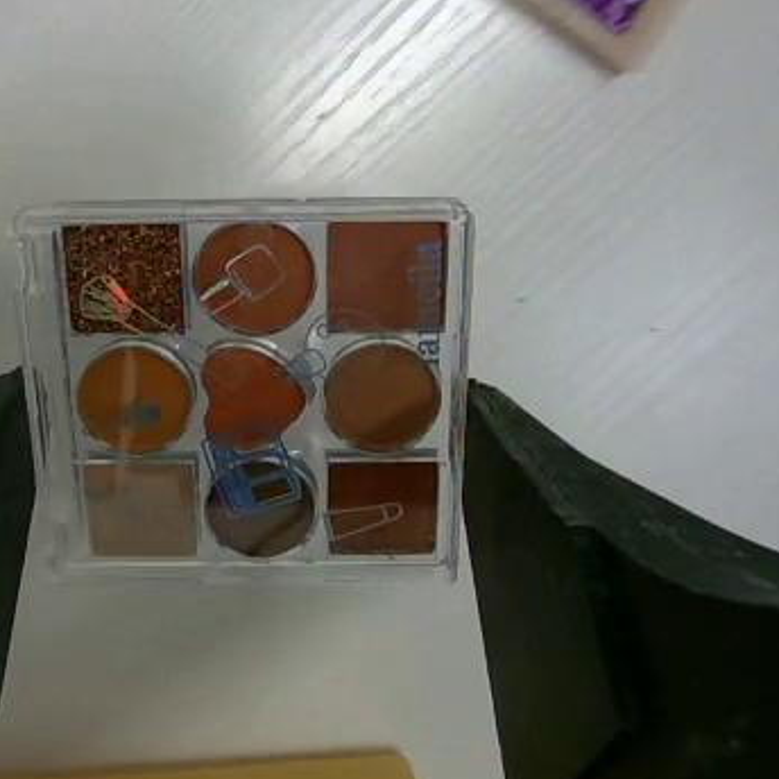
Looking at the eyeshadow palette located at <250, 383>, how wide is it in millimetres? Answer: 66
